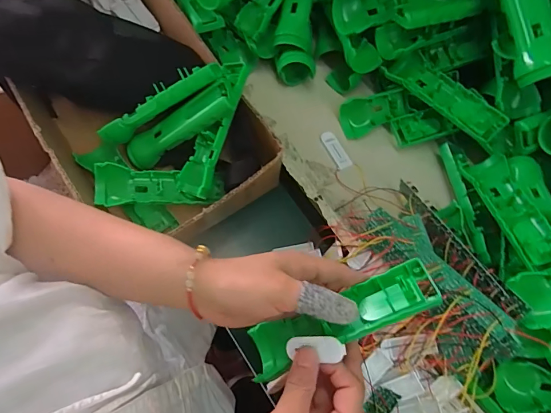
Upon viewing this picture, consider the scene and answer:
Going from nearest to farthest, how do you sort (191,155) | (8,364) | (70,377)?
(8,364) < (70,377) < (191,155)

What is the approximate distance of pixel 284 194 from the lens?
1.658ft

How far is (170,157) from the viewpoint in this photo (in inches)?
19.22

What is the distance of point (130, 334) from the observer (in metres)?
0.29

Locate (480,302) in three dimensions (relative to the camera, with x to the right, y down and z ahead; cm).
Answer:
(19.4, 9.1, 36.0)

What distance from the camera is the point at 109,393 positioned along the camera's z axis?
23.3 centimetres

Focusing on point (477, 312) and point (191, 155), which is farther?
point (191, 155)

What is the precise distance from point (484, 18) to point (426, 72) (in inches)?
3.40

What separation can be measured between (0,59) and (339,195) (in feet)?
1.35

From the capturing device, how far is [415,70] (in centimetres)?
50.3

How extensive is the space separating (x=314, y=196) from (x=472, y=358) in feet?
0.77

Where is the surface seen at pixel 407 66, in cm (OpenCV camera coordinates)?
(17.1, -18.1, 50.6)

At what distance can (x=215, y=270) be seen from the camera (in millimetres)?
272

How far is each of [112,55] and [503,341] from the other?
502 mm

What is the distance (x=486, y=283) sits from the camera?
0.38 m

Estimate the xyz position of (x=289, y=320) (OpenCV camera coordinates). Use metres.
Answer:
(0.012, 0.101, 0.333)

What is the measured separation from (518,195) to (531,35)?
0.16 m

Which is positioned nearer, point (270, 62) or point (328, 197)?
point (328, 197)

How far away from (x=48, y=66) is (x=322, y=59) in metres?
0.34

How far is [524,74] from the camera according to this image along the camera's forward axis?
39.9 centimetres

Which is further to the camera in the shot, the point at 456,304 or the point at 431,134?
the point at 431,134

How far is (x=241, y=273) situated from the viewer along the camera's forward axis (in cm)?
27.1

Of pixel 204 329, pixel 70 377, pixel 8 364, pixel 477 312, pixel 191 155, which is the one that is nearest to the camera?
pixel 8 364
